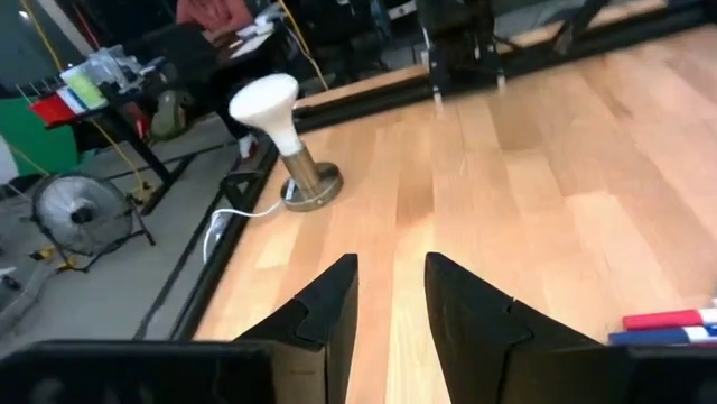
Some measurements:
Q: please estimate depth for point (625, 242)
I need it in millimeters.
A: ~334 millimeters
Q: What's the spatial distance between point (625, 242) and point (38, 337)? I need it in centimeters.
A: ~267.1 centimeters
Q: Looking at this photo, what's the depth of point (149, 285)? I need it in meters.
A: ~1.975 meters
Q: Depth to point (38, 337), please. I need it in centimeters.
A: ~195.9 centimeters
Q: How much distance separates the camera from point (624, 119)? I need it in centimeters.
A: ~45.5 centimeters
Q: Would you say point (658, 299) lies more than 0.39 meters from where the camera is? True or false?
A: false
